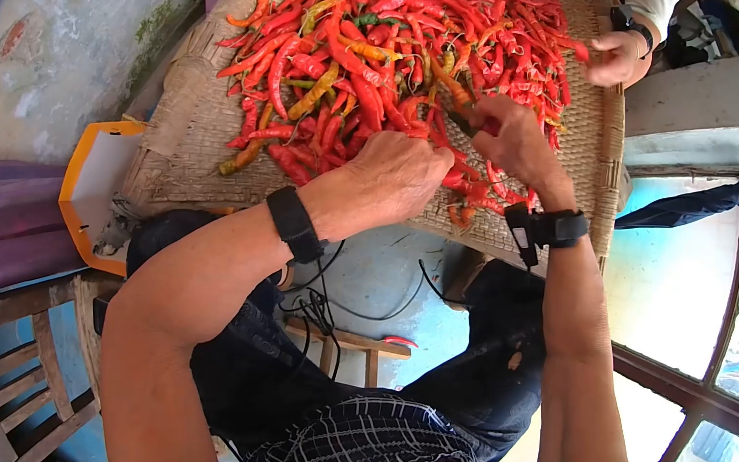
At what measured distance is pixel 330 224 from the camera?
207 millimetres

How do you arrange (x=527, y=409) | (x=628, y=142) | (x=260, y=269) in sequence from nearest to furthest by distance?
(x=260, y=269) < (x=527, y=409) < (x=628, y=142)

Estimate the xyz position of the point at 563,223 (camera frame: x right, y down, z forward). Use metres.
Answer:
(0.182, -0.009, 0.238)

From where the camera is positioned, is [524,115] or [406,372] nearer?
[524,115]

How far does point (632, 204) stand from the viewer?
2.514ft

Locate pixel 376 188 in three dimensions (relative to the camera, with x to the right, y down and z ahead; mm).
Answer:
(5, -32, 225)

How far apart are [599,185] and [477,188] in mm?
232

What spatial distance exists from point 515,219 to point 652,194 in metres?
0.912

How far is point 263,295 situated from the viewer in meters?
0.301

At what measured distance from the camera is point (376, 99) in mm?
298

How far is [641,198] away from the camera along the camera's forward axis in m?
0.735

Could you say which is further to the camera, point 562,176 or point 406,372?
point 406,372

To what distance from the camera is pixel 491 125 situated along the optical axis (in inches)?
12.52

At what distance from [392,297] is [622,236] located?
2.792ft

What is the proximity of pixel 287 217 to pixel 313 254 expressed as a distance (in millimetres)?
34

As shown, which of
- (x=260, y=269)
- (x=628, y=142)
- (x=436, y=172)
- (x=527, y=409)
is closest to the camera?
(x=260, y=269)

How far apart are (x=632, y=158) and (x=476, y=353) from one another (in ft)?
3.155

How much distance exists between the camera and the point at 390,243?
703mm

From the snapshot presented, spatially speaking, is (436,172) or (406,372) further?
(406,372)

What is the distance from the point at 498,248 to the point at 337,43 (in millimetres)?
313

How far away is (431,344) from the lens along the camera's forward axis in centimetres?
74.4

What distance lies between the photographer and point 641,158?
2.220 ft

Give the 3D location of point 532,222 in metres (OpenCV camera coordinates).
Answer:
(0.173, -0.010, 0.284)
